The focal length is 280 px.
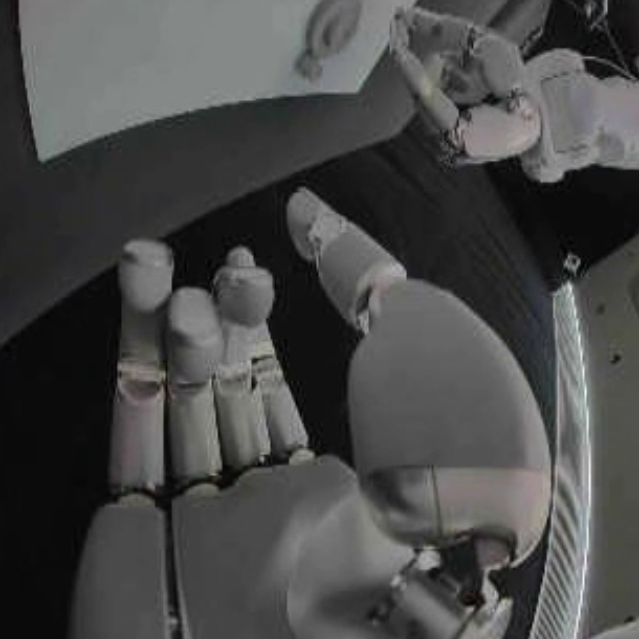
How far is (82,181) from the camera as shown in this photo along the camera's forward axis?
0.157 m

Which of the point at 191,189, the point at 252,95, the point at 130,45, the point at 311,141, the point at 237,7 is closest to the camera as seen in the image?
the point at 130,45

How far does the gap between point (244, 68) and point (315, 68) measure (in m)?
0.075

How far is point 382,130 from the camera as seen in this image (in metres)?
0.617

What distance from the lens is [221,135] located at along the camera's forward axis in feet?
0.826

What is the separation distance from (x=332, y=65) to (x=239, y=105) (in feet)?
0.378

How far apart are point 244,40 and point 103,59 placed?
0.106 metres

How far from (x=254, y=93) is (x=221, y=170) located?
0.314 ft

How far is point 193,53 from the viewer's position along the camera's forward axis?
14.6 cm

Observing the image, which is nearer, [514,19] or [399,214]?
[514,19]

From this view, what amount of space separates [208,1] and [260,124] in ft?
0.548

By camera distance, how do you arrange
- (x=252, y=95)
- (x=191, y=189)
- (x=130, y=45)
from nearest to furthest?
(x=130, y=45) → (x=252, y=95) → (x=191, y=189)

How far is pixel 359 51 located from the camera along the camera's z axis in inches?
10.87

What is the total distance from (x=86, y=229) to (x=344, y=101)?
373 mm

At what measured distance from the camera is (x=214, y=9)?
12.9 centimetres

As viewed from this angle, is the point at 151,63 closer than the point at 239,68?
Yes

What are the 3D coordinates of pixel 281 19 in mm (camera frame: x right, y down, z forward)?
(-29, -189, 172)

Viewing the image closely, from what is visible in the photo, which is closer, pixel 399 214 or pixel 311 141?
pixel 311 141

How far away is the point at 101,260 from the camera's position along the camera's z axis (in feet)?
0.772

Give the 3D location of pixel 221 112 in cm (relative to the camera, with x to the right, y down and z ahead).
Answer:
(-9.3, -15.5, 22.6)

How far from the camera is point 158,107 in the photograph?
15.9 cm

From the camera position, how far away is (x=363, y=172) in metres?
1.519

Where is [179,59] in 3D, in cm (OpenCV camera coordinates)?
(-9.4, -13.8, 14.2)
